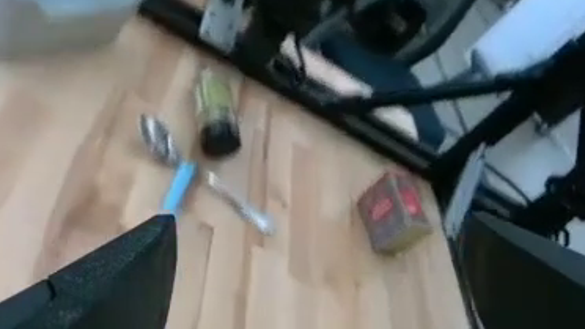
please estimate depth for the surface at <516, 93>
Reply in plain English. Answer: About 73.2 centimetres from the camera.
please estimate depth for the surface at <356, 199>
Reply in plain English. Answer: About 68.4 centimetres from the camera.
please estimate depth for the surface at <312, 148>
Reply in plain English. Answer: About 70.0 centimetres from the camera.
